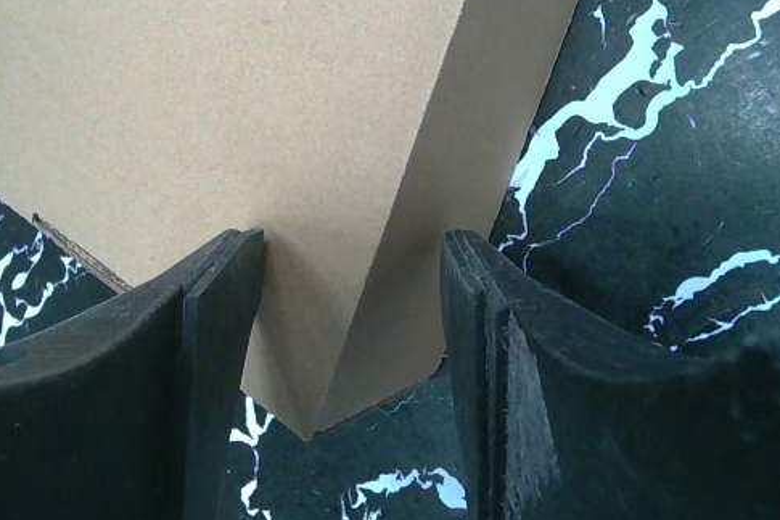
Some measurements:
Q1. Need depth of the box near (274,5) from the camera. Give it in centimetres. A rough figure will do.
A1. approximately 15 cm

Q2. Is the box within 2.3 cm of the gripper's line of approach? (Y/N)
A2. N

